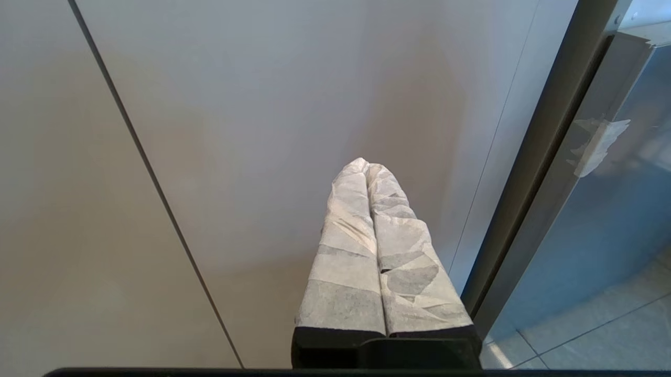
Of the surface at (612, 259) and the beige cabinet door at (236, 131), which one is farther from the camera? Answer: the surface at (612, 259)
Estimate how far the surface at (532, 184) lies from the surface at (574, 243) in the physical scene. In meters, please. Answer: 0.183 m
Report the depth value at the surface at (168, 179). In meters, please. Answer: 0.368 m
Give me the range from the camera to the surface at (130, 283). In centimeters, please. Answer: 44.2 cm
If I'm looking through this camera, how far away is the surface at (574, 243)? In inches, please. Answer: 26.2 in
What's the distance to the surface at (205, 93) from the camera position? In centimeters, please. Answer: 32.2 cm
